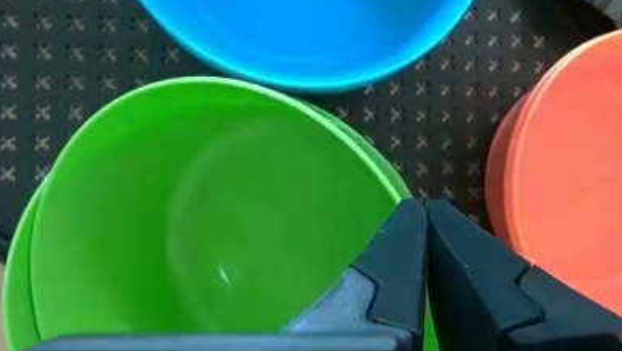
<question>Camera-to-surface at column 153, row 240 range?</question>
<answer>19.1 cm from the camera.</answer>
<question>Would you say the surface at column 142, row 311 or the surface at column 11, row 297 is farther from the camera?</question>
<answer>The surface at column 142, row 311, I'd say.</answer>
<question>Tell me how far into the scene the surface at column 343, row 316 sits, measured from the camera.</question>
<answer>The camera is 6.2 cm from the surface at column 343, row 316.</answer>
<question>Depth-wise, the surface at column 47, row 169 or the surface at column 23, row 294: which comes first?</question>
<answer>The surface at column 23, row 294, I think.</answer>
